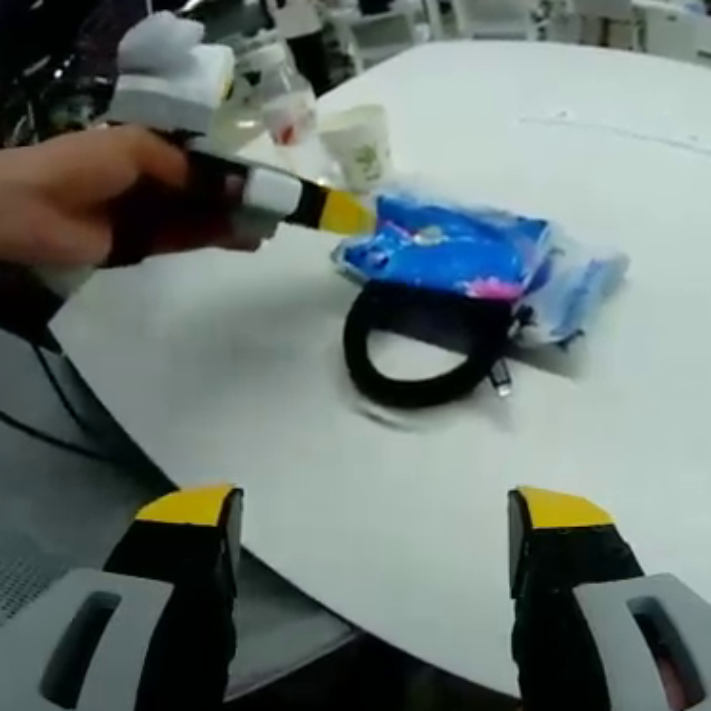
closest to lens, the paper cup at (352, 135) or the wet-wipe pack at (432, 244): the wet-wipe pack
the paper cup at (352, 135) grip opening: 6.1 centimetres
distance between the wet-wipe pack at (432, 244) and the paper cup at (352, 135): 17.0 centimetres
